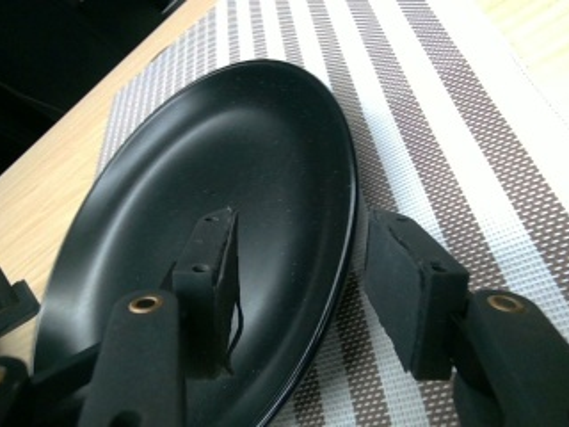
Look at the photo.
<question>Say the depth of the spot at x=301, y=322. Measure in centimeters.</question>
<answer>It's 11.9cm away.</answer>
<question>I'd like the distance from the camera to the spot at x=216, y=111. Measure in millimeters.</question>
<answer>It's about 230mm away.</answer>
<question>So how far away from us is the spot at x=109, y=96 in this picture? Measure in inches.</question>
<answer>The camera is 16.3in from the spot at x=109, y=96.</answer>
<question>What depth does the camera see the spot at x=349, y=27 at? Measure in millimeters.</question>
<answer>It's about 215mm away.</answer>
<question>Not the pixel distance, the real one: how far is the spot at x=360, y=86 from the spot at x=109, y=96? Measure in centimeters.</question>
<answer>It comes to 32.7cm.</answer>
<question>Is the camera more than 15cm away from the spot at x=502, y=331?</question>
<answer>No</answer>
